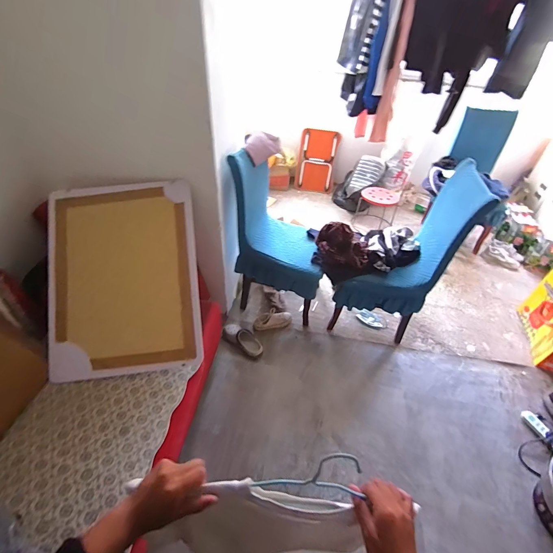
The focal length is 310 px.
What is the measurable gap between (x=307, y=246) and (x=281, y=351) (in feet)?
2.03

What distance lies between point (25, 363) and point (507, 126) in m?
3.09

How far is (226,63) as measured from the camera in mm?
2154

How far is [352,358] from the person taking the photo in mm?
1773

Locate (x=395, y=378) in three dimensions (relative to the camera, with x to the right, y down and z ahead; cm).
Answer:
(65.7, 56.7, 170.3)

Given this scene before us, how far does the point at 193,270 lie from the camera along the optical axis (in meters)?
1.26

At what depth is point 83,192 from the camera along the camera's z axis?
50.07 inches

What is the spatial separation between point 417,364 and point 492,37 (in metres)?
1.90

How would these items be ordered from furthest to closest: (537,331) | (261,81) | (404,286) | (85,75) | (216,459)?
1. (261,81)
2. (537,331)
3. (404,286)
4. (216,459)
5. (85,75)

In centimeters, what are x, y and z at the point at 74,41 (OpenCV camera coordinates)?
(-60.8, -70.9, 92.6)

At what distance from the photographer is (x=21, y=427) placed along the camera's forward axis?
1.01m

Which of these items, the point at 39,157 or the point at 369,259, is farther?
the point at 369,259

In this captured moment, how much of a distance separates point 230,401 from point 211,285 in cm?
66.6

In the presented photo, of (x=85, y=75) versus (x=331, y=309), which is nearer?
(x=85, y=75)

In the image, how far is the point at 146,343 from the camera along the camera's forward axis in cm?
123.1

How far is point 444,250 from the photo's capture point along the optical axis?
4.738 feet

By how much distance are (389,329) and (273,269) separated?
0.82 metres

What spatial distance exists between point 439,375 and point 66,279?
6.312ft

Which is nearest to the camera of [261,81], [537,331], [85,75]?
[85,75]

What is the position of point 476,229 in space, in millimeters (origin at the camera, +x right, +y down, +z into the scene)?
(1594, -371, 2445)

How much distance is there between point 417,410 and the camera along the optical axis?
158.8cm

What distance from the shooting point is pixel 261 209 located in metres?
1.80

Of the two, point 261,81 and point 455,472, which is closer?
point 455,472
